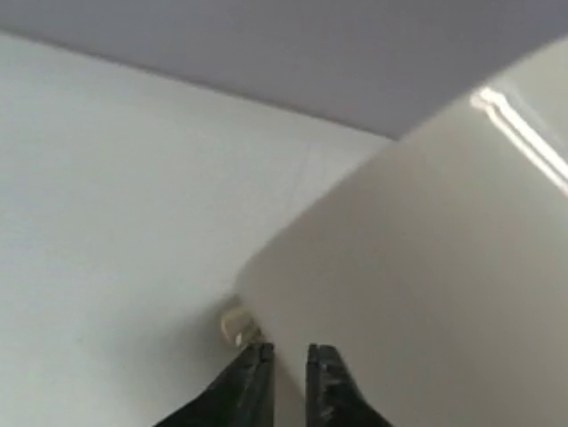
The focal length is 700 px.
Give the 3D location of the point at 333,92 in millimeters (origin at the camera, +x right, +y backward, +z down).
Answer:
(39, -560, -94)

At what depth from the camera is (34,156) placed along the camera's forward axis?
16.95 inches

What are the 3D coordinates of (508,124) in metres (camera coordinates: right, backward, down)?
(0.088, -0.276, -0.035)

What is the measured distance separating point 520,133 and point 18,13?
0.327m

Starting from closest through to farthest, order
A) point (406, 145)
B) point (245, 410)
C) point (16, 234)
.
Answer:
point (245, 410)
point (406, 145)
point (16, 234)

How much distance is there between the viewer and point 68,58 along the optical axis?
47.6cm

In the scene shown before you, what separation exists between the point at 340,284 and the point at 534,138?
0.318ft

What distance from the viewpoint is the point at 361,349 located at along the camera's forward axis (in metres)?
0.293

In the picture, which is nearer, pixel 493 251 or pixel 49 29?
pixel 493 251

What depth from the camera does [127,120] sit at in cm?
47.9

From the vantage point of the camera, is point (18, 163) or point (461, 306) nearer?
point (461, 306)

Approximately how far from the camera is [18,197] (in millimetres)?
413

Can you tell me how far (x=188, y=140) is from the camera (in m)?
0.500

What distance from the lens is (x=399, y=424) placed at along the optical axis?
0.976 ft

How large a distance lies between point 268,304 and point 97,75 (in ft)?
0.782

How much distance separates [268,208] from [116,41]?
0.152 metres

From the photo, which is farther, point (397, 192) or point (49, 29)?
point (49, 29)

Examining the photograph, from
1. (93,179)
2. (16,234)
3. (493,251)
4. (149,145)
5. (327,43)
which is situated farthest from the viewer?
(327,43)

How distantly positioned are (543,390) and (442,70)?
1.118 feet

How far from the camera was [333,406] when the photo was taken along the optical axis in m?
0.102

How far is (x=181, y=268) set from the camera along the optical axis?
44.8 cm

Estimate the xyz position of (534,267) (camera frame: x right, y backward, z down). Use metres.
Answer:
(0.094, -0.256, 0.020)
